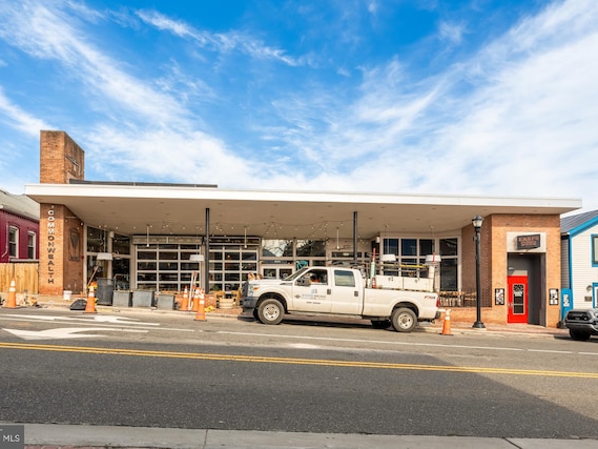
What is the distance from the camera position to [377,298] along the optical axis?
16342mm

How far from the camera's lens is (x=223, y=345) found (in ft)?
35.5

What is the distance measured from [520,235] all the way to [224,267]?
1674 cm

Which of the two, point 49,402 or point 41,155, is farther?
point 41,155

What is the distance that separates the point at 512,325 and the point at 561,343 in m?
6.34

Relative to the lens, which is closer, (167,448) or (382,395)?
(167,448)

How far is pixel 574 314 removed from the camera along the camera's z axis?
739 inches

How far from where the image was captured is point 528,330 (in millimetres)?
20982

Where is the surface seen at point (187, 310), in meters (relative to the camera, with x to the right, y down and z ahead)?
(-4.35, 3.36, 19.41)

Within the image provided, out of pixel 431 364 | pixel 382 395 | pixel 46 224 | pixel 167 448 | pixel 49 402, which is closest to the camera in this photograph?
pixel 167 448

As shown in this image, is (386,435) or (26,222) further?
(26,222)

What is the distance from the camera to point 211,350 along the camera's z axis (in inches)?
397

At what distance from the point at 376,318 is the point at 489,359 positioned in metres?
5.61

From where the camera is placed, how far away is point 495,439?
5727 millimetres

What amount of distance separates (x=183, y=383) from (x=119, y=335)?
15.0 feet

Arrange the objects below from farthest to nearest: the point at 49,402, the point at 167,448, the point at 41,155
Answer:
1. the point at 41,155
2. the point at 49,402
3. the point at 167,448

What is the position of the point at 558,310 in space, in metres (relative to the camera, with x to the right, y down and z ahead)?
(12.01, 3.99, 23.43)

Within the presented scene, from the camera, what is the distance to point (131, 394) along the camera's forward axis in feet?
21.9

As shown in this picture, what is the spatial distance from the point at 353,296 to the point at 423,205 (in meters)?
6.97

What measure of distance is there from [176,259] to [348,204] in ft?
45.1

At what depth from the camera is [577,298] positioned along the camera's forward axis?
81.1ft

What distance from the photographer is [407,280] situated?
658 inches

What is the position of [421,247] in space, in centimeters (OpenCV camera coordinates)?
(731, 138, 2997)
